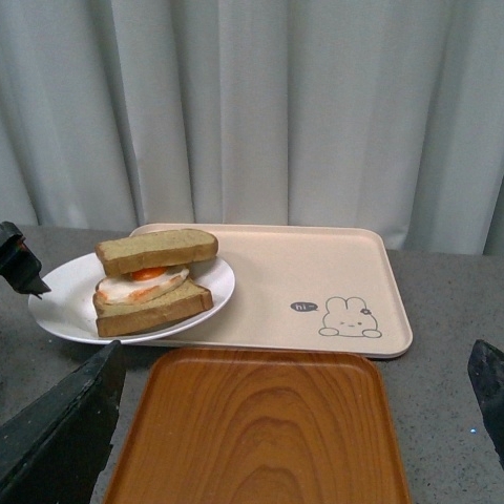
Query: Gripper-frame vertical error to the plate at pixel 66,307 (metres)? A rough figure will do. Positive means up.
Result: -0.22
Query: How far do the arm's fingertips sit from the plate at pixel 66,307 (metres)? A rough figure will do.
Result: 0.44
